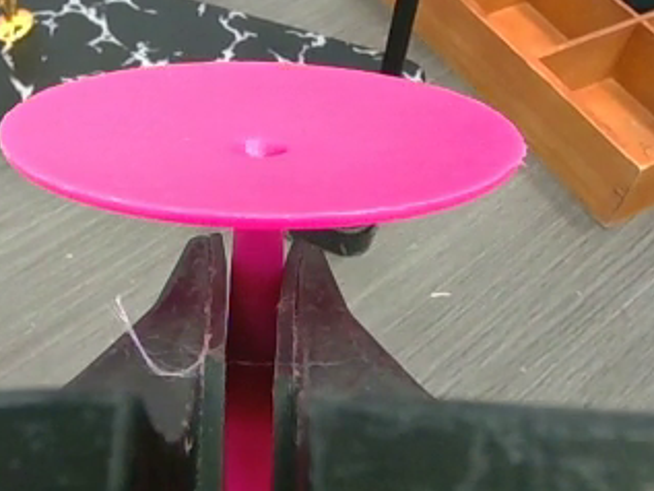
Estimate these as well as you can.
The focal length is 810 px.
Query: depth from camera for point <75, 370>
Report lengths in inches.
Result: I'd say 14.1 inches.
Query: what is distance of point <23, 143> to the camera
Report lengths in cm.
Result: About 10.7 centimetres from the camera.
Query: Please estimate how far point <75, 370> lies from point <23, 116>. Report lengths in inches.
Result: Around 10.2 inches.
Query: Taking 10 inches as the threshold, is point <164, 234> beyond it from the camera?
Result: yes
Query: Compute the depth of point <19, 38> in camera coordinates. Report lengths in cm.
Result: I'd say 45.0 centimetres.
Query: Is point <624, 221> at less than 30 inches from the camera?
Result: yes
